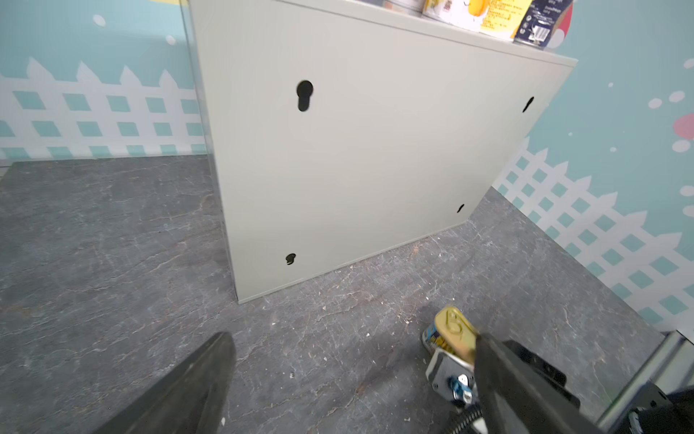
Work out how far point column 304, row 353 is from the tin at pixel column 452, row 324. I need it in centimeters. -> 20.9
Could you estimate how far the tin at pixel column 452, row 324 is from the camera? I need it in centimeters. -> 34.2
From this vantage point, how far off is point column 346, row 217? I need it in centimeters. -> 34.7
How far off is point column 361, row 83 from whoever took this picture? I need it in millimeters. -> 224
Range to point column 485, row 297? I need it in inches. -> 18.3
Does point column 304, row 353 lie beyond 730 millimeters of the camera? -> No.
